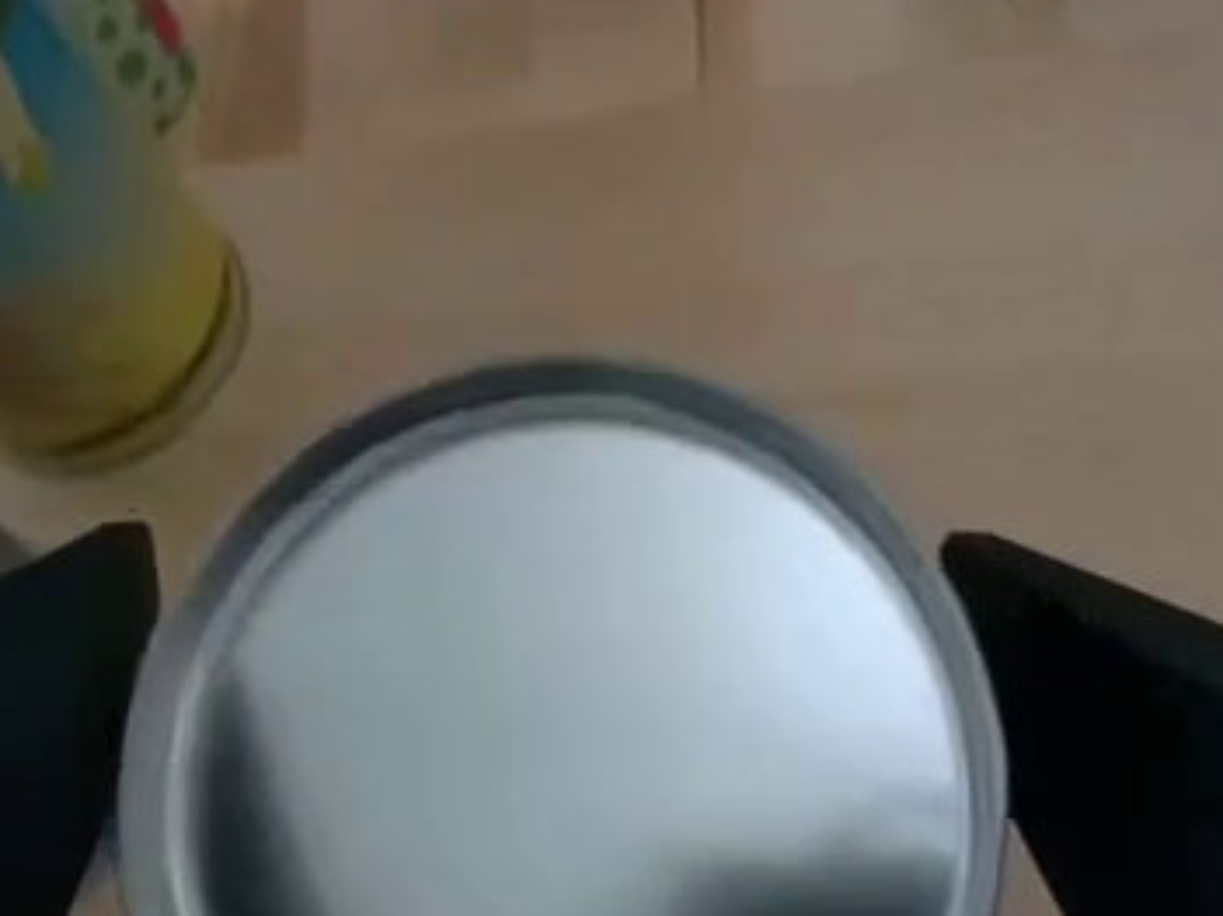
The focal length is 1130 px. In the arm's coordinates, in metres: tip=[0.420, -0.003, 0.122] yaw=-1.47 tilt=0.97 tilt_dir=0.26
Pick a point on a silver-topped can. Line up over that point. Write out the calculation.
Silver-topped can: pixel (566, 698)
Where the gripper would land: (575, 593)
Offset right in the picture ≈ 0.000 m
Offset up in the picture ≈ -0.013 m
Picture right, in the arm's axes = (cos(yaw), sin(yaw)) = (cos(-1.47), sin(-1.47)) = (0.101, -0.995)
Picture up, in the arm's axes = (-sin(yaw), cos(yaw)) = (0.995, 0.101)
Move = offset right * picture right + offset up * picture up = 0.000 * (0.101, -0.995) + (-0.013) * (0.995, 0.101) = (-0.013, -0.001) m
Goal = tip + move = (0.420, -0.003) + (-0.013, -0.001) = (0.407, -0.004) m
Distance to move = sqrt((-0.013)^2 + (-0.001)^2) = 0.013 m
Lined up before the move (within 0.02 m)? 0.013 < 0.02, so yes
